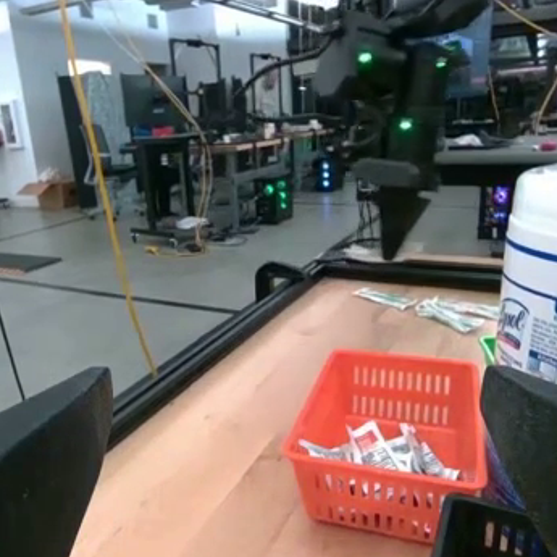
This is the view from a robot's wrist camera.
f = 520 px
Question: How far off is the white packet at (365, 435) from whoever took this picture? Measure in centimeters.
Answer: Roughly 37.5 cm.

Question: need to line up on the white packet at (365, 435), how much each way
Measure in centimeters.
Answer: Move 7.4 cm right and 16.7 cm down to align with the white packet at (365, 435).

